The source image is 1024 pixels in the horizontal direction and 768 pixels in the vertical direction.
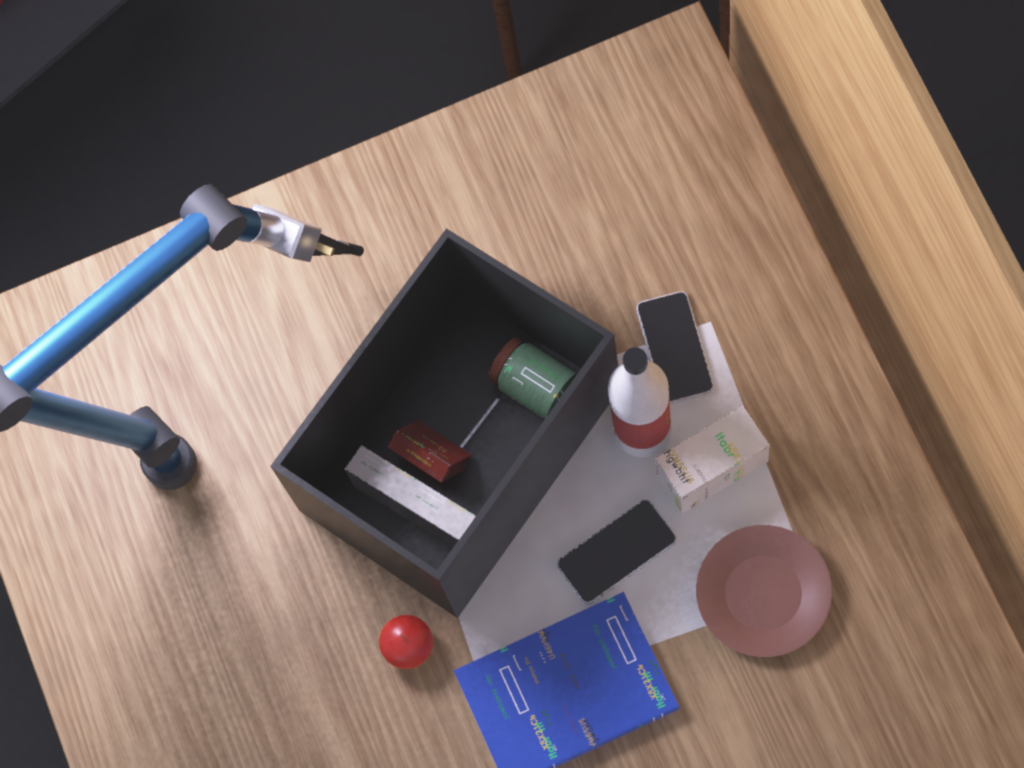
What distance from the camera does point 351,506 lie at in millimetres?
3200

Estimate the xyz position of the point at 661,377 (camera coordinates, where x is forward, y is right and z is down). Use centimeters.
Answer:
(300.9, 18.7, -0.8)

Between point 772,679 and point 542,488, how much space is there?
0.386 m

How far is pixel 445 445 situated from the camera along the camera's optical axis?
318.1cm

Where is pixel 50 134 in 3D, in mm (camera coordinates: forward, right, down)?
(4401, -844, -456)

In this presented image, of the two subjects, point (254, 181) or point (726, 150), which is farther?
point (254, 181)

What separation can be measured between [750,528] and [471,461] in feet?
1.251

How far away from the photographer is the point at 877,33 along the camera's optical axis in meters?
2.721

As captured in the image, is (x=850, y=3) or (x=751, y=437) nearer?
(x=850, y=3)

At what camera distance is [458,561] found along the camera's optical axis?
2.971m

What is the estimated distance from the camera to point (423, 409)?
10.606ft

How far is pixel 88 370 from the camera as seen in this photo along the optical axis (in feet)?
10.805

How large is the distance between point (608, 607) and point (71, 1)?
1926mm

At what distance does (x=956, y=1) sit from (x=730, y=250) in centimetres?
128.1

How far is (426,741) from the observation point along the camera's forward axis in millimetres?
3098

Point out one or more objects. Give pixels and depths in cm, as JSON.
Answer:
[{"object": "bottle", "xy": [640, 405], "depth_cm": 299.7}, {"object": "box", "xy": [429, 450], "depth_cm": 314.5}]

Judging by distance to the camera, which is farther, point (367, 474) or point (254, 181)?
point (254, 181)

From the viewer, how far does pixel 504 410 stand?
10.573 ft
